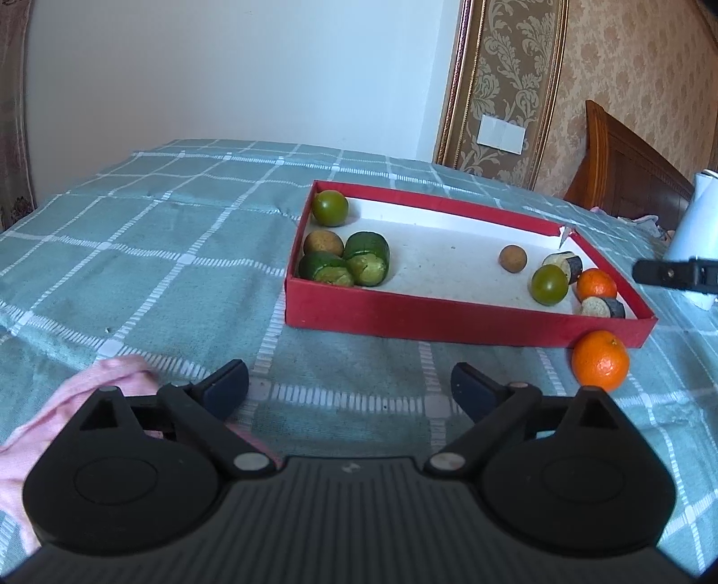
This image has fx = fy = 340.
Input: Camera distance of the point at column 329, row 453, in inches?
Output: approx. 5 in
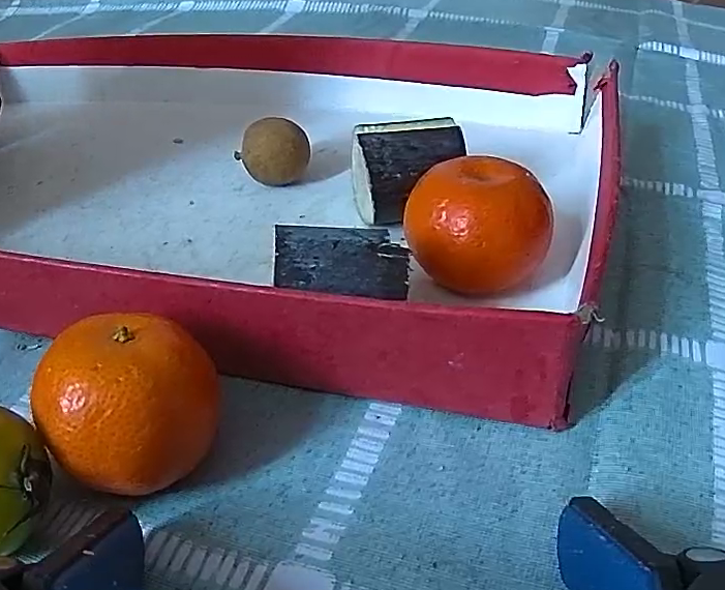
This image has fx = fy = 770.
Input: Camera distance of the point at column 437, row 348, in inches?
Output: approx. 7 in
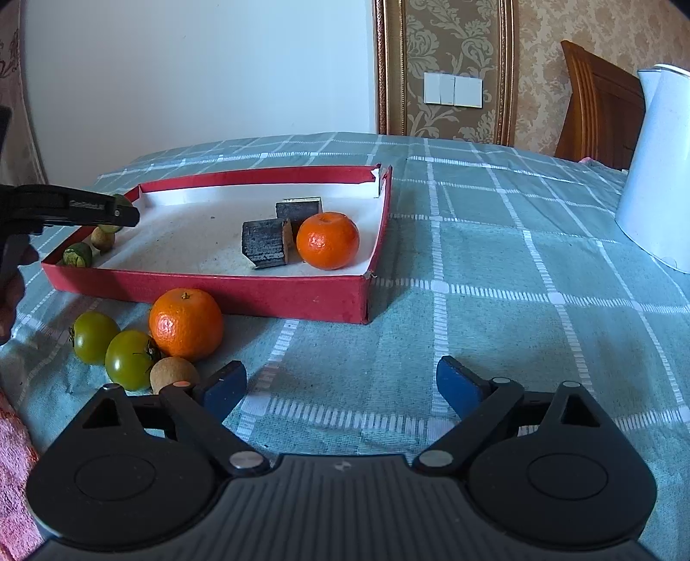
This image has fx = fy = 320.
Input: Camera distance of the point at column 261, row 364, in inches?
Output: approx. 7 in
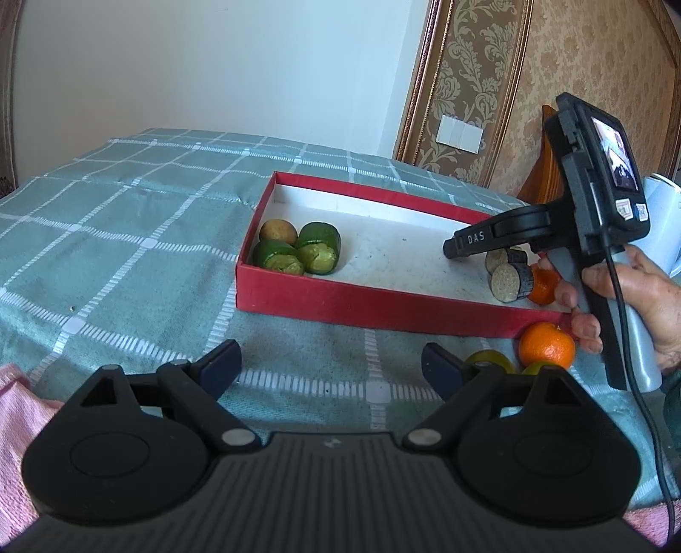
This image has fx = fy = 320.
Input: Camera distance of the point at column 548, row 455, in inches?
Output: approx. 2 in
